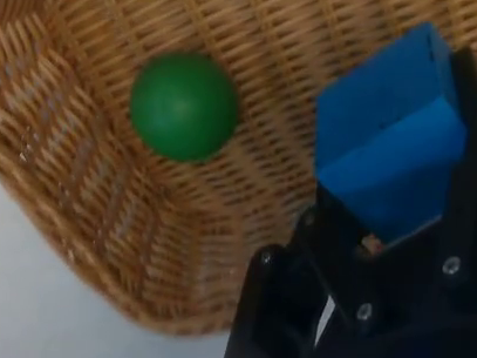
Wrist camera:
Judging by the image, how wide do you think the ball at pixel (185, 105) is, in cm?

I'd estimate 4.3 centimeters.

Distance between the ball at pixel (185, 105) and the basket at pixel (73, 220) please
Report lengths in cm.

Around 7.4 centimeters, point to point.

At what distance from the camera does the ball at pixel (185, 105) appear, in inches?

About 10.9 inches.

